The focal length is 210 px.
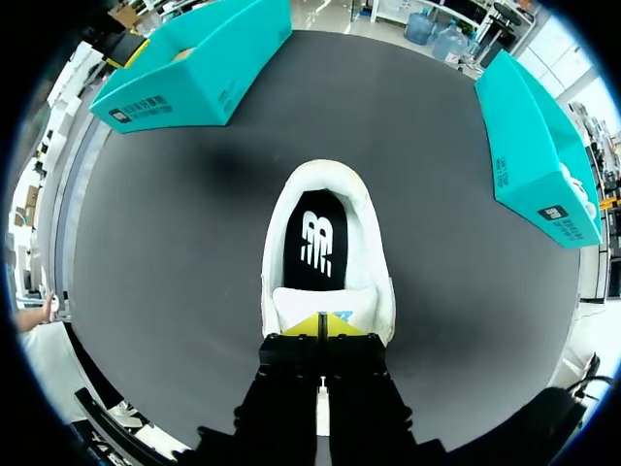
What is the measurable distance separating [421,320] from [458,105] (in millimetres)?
370

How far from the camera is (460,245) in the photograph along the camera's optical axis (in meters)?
0.227

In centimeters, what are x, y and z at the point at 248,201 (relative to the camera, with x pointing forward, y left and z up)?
(23.2, 9.1, 4.6)

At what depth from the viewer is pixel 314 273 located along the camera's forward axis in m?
0.185

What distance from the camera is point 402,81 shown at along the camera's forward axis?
0.255 m

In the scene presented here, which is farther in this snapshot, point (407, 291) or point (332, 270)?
point (407, 291)

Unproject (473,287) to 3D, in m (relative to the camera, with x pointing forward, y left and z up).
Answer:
(0.222, -0.206, -0.067)

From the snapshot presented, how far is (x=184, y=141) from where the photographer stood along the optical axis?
0.796 feet

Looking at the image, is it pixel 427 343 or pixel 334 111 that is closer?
pixel 427 343

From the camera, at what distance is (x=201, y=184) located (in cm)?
23.5

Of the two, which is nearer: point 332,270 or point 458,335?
point 332,270

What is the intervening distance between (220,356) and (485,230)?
16.11 inches

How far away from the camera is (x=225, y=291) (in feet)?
0.726

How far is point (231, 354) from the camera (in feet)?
0.698

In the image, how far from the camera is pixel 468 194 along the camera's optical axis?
0.770 feet

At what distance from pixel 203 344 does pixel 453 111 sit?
1.754 ft

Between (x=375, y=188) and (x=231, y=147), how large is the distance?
7.88 inches

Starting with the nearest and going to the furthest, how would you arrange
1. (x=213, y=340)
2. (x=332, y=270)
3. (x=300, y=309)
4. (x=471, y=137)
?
(x=300, y=309)
(x=332, y=270)
(x=213, y=340)
(x=471, y=137)

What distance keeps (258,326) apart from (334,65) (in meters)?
0.416

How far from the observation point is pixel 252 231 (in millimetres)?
229

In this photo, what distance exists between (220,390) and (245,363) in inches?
3.05

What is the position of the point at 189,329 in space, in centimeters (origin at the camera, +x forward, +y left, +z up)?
(21.5, 18.5, -12.4)

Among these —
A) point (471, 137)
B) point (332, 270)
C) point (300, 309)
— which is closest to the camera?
point (300, 309)
